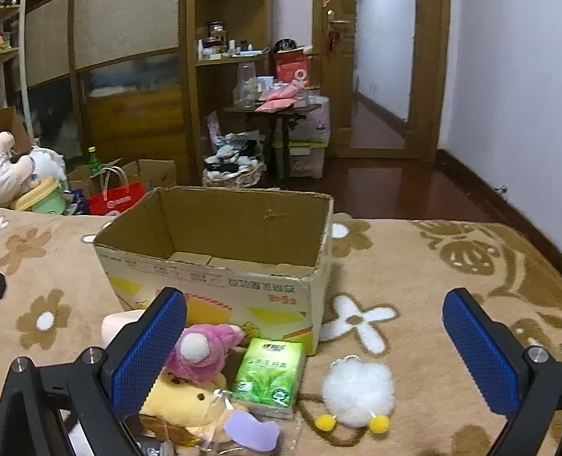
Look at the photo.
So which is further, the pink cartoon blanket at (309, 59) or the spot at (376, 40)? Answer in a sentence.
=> I don't see the pink cartoon blanket anywhere in the frame.
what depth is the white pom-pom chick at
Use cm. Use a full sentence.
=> The distance from the camera to the white pom-pom chick comes out to 21.1 cm.
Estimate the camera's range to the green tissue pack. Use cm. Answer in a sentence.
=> The camera sees the green tissue pack at a depth of 24.4 cm.
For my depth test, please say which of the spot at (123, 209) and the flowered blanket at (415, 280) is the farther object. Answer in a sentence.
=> From the camera's viewpoint, the farther of the spot at (123, 209) and the flowered blanket at (415, 280) is the spot at (123, 209).
